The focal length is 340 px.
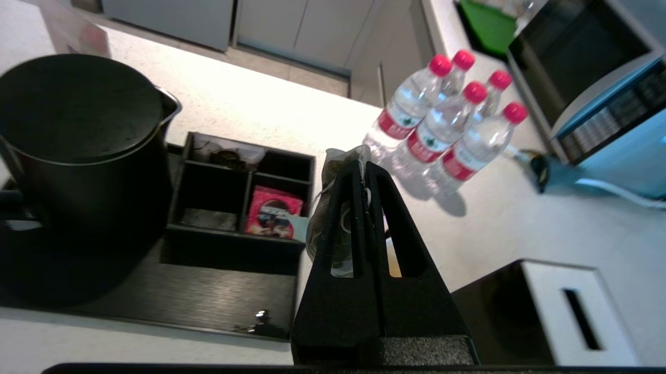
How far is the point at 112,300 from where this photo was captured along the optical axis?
377 millimetres

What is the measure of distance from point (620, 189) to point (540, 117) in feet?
0.826

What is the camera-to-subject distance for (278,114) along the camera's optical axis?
0.616 metres

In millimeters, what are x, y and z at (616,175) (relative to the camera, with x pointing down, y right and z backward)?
(-33, 653, -771)

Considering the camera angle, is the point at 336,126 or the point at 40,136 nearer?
the point at 40,136

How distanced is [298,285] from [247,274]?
2.78 inches

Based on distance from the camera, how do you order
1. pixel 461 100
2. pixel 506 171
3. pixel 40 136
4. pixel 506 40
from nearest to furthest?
pixel 40 136 → pixel 461 100 → pixel 506 171 → pixel 506 40

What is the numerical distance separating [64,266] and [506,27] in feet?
4.485

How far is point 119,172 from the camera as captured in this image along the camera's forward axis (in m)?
0.294

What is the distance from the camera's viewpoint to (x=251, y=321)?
415 mm

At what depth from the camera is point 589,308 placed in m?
0.402

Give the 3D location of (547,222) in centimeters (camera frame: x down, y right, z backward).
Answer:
(6.8, 44.5, -69.8)

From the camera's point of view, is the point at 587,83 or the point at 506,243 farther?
the point at 587,83

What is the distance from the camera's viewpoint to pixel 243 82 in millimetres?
630

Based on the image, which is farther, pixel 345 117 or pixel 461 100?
pixel 345 117

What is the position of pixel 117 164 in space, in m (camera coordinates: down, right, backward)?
(-0.022, -0.183, -0.285)

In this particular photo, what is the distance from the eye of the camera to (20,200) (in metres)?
0.344

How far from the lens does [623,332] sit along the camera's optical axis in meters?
0.396

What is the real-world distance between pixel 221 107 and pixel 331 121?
0.662ft

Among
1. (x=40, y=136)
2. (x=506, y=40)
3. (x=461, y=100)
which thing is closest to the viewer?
(x=40, y=136)

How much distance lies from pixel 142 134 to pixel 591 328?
1.696ft

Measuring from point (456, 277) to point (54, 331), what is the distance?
1.760ft

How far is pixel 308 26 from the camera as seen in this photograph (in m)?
2.018
